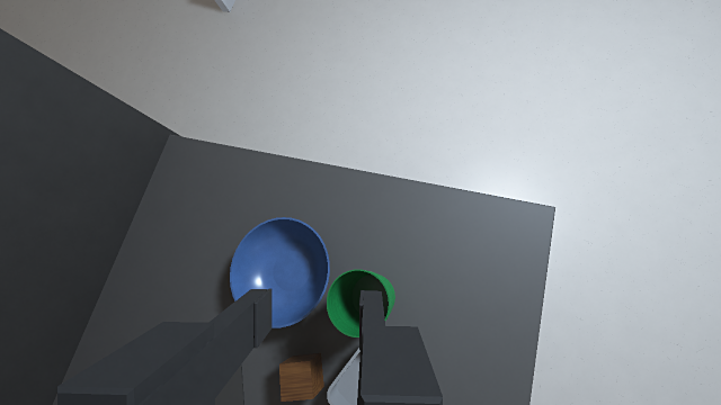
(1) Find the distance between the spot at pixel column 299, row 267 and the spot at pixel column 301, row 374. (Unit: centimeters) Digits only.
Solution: 15
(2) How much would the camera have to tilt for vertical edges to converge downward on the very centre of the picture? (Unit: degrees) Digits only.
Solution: 19
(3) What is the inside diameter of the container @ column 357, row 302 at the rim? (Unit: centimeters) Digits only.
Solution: 7
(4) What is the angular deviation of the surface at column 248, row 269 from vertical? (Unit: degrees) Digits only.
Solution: 37
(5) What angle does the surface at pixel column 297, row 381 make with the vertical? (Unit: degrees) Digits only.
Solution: 90
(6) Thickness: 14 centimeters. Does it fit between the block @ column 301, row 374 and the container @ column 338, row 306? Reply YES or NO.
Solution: NO
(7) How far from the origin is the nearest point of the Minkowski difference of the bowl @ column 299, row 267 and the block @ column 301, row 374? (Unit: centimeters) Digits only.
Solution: 5
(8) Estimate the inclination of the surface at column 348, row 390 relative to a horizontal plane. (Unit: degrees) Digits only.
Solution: 1
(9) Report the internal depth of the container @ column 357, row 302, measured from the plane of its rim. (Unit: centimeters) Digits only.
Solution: 11
